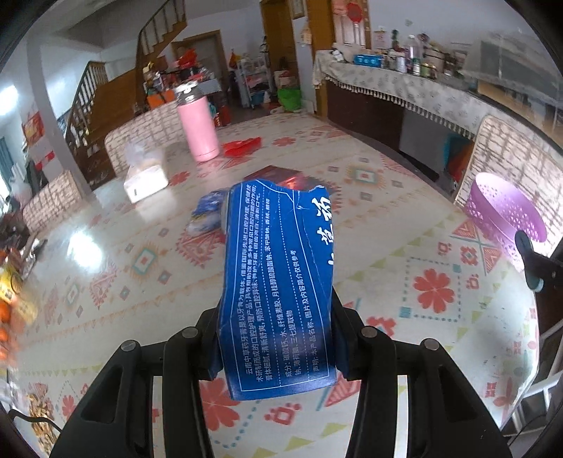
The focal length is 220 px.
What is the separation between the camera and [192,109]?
1.180ft

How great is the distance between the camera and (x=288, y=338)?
0.081 metres

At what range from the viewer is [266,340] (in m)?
0.079

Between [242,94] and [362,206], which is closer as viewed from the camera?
[362,206]

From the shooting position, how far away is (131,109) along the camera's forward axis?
229.8 centimetres

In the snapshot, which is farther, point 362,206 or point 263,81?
point 263,81

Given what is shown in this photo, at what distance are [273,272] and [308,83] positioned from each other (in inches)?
121.42

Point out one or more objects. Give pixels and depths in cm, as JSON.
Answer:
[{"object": "white tissue pack", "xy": [146, 178], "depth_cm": 36.8}, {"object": "smooth pink cylindrical flask", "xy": [197, 127], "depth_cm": 39.0}]

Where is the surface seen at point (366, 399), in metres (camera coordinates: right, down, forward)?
(0.024, 0.047, 0.045)

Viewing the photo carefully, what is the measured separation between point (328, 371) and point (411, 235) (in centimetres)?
22.5

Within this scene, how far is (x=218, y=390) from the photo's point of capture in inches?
5.98

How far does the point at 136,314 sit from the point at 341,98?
66.31 inches

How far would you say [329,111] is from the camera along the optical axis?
154.5 cm

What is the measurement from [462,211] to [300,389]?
34.9 centimetres

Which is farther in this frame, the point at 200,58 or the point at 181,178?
the point at 200,58

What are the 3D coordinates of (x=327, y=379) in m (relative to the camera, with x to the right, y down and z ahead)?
(0.021, 0.064, 0.078)

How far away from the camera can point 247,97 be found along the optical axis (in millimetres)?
3323

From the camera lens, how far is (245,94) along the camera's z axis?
130.08 inches
